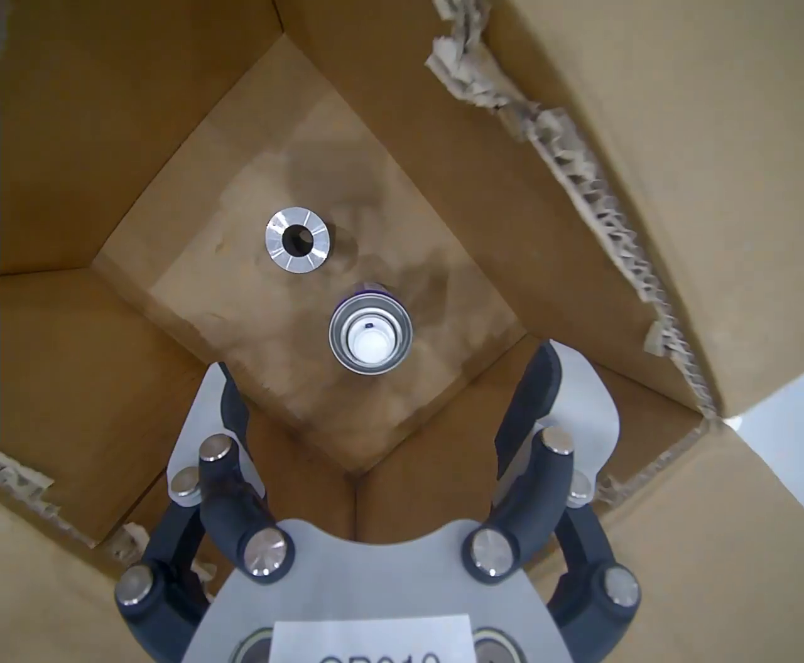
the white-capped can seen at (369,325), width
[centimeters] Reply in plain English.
To grasp the white-capped can seen at (369,325), the gripper must open about 4.1 centimeters.
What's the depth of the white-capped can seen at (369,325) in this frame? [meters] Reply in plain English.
The z-distance from the camera to the white-capped can seen at (369,325) is 0.141 meters.
